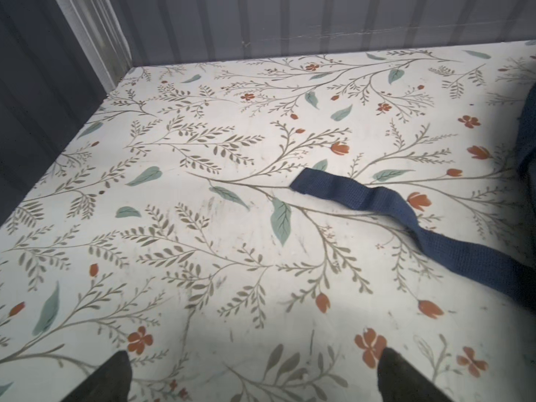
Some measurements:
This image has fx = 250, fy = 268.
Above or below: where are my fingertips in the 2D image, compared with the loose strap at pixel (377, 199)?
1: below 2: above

1: below

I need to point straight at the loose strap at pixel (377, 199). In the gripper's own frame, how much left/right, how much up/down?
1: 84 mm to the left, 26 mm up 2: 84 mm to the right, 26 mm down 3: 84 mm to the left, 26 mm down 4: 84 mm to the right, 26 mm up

4: 84 mm to the right, 26 mm up

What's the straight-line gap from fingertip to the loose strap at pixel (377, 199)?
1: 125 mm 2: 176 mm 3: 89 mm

1: 125 mm

